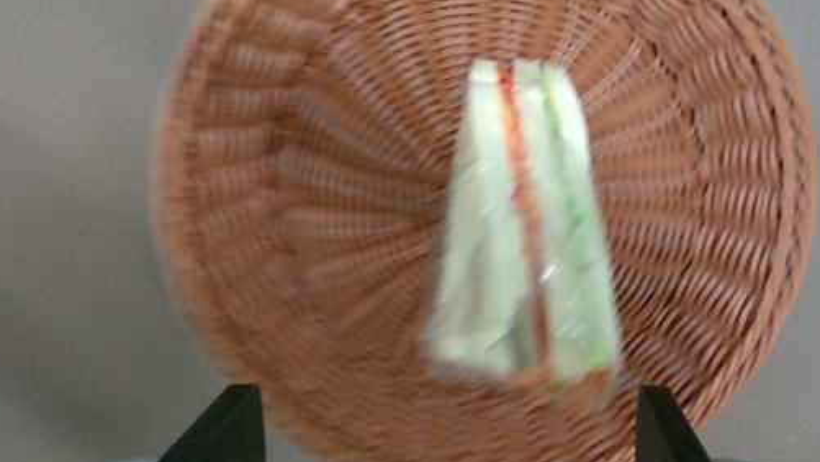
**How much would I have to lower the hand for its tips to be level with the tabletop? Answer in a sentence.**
The tips are 17.7 centimetres up.

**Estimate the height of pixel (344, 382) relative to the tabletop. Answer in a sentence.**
Its height is 2.9 centimetres.

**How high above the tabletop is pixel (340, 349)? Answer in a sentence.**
Its height is 2.0 centimetres.

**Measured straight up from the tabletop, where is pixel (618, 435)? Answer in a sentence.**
It's 4.3 centimetres up.

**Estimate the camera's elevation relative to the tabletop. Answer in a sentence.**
The camera is at 32.6 centimetres.

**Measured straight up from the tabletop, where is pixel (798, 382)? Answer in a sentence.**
Its height is 0.0 centimetres.

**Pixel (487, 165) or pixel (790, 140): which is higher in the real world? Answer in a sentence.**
Pixel (487, 165) is higher.

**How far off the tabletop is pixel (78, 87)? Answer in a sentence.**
It's 0.0 centimetres up.

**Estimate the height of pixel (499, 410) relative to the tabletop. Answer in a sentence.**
Its height is 2.0 centimetres.

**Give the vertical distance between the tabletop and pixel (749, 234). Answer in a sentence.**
It's 3.5 centimetres up.

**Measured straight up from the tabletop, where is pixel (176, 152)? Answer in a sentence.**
Its height is 5.5 centimetres.

